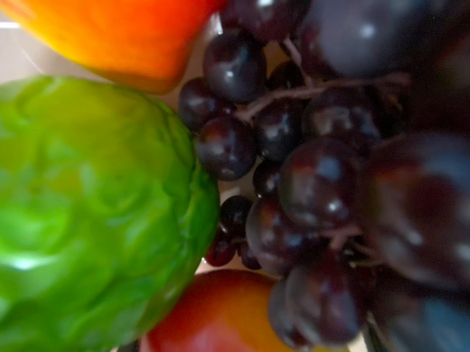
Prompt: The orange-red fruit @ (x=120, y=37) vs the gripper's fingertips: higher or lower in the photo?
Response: higher

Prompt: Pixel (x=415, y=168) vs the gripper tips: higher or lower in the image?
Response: higher

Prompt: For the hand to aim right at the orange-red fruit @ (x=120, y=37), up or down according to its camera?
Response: up

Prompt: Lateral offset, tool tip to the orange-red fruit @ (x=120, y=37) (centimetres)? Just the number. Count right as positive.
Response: -3

